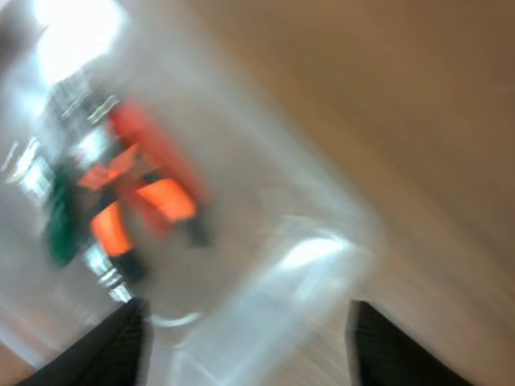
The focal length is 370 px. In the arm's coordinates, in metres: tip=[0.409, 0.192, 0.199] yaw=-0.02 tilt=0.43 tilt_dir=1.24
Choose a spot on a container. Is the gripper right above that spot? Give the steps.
Container: pixel (240, 294)
Going straight down, the gripper lands at: (214, 220)
Offset right in the image ≈ 0.021 m
Offset up in the image ≈ -0.063 m
Image right, in the arm's axes = (cos(yaw), sin(yaw)) = (cos(-0.02), sin(-0.02)) = (1.000, -0.020)
Image up, in the arm's axes = (-sin(yaw), cos(yaw)) = (0.020, 1.000)
Move = offset right × image right + offset up × image up = 0.021 × (1.000, -0.020) + (-0.063) × (0.020, 1.000) = (0.020, -0.063) m
Target = tip + move = (0.409, 0.192) + (0.020, -0.063) = (0.429, 0.129) m
Length of the move = √(0.020² + (-0.063)²) = 0.066 m
Lined up (within 0.02 m)? 0.066 ≥ 0.02, so no
